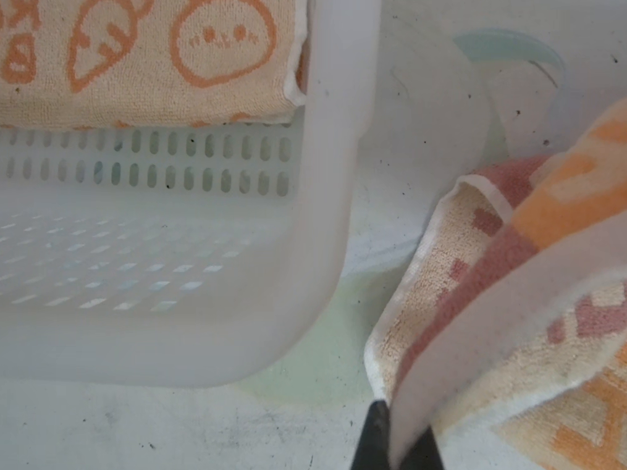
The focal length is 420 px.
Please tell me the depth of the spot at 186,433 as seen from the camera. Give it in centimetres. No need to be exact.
23 centimetres
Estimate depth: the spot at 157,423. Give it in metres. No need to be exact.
0.24 metres
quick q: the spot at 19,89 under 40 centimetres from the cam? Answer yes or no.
Yes
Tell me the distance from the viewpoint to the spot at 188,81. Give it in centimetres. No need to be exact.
20 centimetres
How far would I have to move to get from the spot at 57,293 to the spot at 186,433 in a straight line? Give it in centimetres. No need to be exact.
12 centimetres
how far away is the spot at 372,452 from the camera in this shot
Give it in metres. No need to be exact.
0.08 metres
